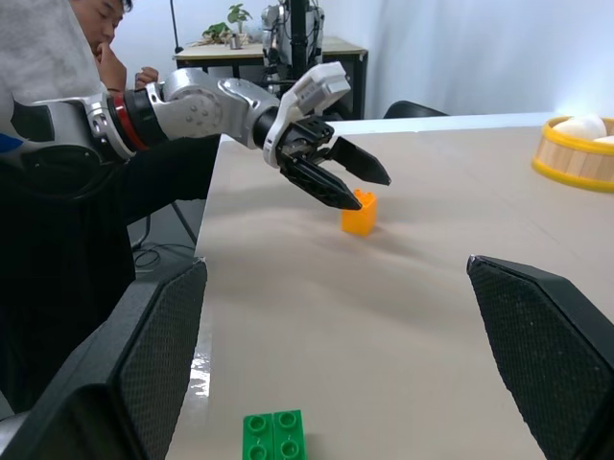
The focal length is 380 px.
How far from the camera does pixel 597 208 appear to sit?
46.7 centimetres

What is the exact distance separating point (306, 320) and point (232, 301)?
0.221ft

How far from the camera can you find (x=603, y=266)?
14.04 inches

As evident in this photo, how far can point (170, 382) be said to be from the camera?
7.4cm

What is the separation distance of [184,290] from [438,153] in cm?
63.2

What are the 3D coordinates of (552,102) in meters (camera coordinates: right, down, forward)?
(0.547, -0.280, 0.816)

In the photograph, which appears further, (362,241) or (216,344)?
(362,241)

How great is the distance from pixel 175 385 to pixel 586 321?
7.8 centimetres

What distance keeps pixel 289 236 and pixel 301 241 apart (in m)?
0.018

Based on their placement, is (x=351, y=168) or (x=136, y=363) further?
(x=351, y=168)

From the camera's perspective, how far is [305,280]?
346mm

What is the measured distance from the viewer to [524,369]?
7.8 centimetres

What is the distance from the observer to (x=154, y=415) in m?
0.067

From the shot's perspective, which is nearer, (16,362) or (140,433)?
(140,433)

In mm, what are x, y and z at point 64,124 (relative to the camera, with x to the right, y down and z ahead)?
(-222, -100, 352)

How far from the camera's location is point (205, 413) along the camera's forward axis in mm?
234

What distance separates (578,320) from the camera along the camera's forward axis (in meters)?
0.066
